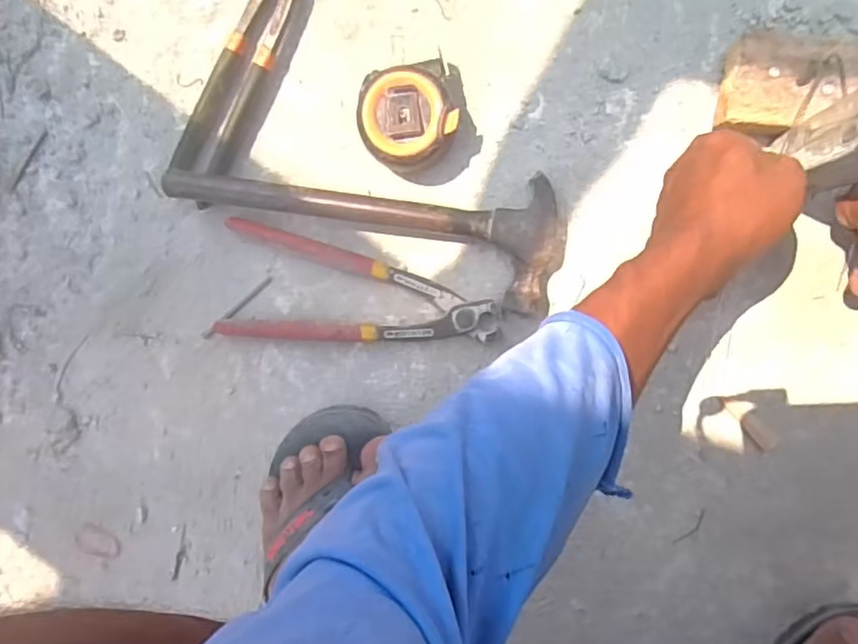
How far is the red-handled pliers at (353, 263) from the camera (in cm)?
45.1
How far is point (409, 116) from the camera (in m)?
0.40
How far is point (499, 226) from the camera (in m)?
0.42
